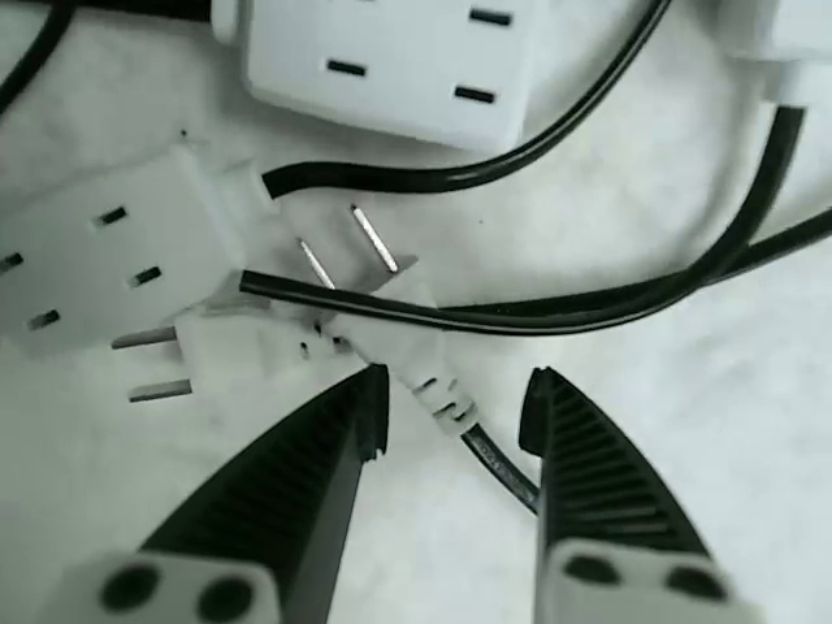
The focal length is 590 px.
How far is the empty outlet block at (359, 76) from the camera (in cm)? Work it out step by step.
Real size ~ 4.9 cm
Opposite edges: (245, 76), (529, 76)
Apparent size = 529 - 245 = 284 px
Distance = focal length * real size / apparent size = 590 * 4.9 / 284 = 10.2 cm
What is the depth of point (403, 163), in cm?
12.4
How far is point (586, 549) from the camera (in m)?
0.077
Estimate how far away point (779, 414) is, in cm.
14.2
